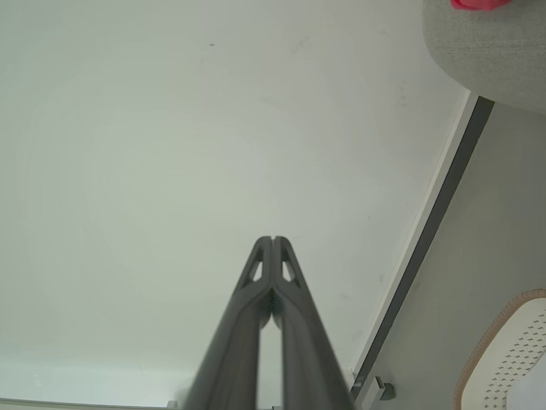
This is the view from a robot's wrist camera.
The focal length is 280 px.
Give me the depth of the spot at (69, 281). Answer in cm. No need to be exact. 76 cm.
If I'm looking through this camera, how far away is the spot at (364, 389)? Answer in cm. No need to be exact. 100 cm.
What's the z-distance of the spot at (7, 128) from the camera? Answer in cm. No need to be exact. 58 cm.
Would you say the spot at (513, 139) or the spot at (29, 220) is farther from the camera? The spot at (29, 220).
